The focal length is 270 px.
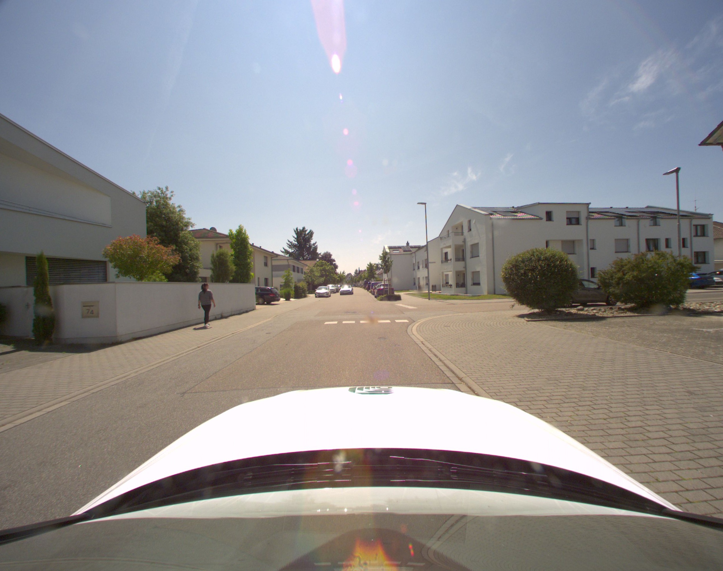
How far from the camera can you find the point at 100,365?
5686 mm

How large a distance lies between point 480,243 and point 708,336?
71.3ft

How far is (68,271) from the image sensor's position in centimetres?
1104

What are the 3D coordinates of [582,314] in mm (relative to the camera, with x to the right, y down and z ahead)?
(8047, 1113, 10062)

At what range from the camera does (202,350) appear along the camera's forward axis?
7.00 meters

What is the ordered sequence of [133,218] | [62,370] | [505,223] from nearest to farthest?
1. [62,370]
2. [133,218]
3. [505,223]

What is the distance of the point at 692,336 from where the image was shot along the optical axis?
242 inches

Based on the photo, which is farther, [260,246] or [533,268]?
[260,246]

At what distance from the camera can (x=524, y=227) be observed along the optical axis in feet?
86.6

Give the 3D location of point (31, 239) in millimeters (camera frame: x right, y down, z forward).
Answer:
(-11494, -1487, 9281)

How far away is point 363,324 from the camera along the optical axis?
10091mm

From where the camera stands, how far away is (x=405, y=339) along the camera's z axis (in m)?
7.26

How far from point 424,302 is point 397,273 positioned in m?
35.2

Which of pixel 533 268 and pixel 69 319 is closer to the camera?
pixel 69 319

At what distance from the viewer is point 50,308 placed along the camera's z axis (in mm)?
7579

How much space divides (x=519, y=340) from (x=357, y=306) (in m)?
11.9

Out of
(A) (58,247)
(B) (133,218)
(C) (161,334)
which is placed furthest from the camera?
(B) (133,218)

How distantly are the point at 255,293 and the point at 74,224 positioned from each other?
9214 millimetres

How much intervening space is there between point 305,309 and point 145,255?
8.86 meters

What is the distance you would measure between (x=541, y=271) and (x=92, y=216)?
1856 centimetres

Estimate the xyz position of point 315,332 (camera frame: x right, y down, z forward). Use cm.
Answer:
(-160, 152, 855)

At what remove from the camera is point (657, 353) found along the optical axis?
5.02 m

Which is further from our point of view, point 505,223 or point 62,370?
point 505,223
